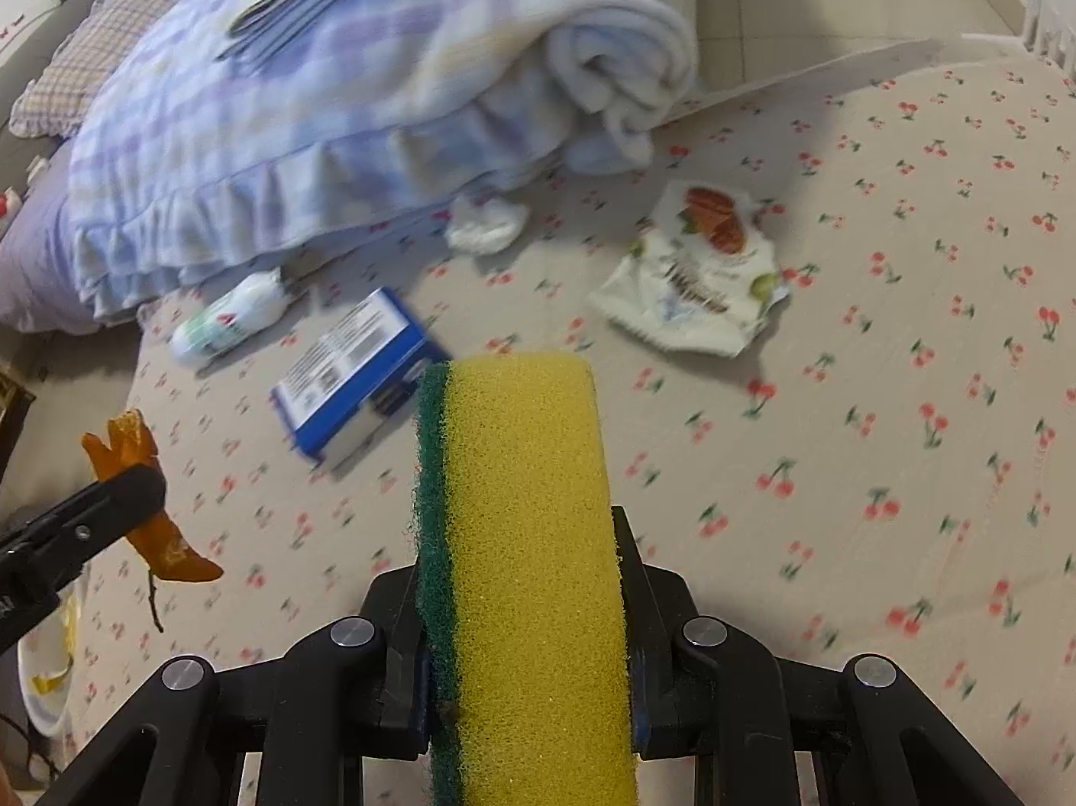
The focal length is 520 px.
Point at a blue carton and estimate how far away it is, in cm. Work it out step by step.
Position in the image: (362, 370)
Endpoints: (292, 436), (417, 322)
Apparent size = √((417 - 292)² + (436 - 322)²) = 169 px
Real size ≈ 9.1 cm
Distance = focal length × real size / apparent size = 520 × 9.1 / 169 = 28.0 cm
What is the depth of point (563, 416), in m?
0.092
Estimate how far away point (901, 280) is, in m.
0.212
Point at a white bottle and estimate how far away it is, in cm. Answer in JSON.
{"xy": [260, 298], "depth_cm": 31.6}
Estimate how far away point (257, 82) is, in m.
0.252
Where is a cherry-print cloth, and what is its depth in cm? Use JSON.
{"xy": [909, 473], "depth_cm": 17.4}
